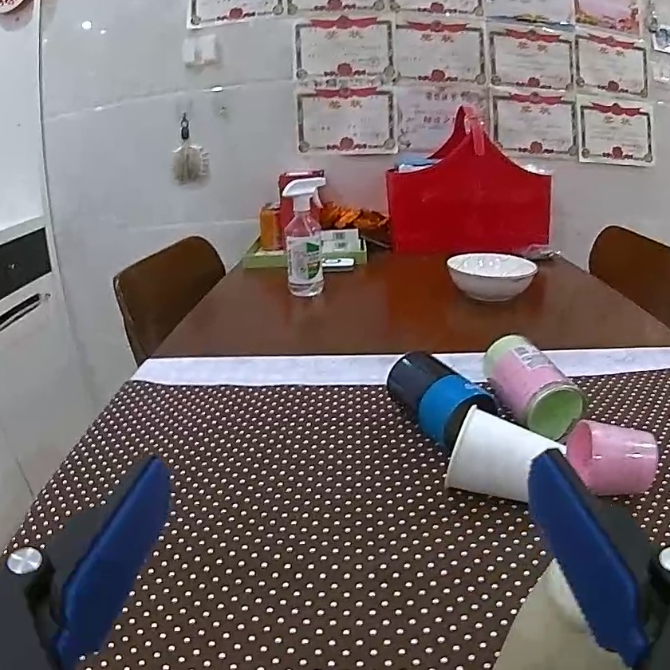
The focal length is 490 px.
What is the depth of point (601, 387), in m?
0.56
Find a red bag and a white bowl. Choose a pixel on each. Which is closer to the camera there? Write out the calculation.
Red bag: at (469, 202), depth ≈ 117.7 cm
White bowl: at (482, 275), depth ≈ 83.1 cm
Compare the depths: 83.1 < 117.7
Closer: white bowl
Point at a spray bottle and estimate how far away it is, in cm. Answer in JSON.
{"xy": [301, 231], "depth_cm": 91.0}
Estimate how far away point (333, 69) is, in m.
1.25
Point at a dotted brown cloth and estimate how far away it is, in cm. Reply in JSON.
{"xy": [318, 613], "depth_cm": 29.6}
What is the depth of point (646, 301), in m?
1.00
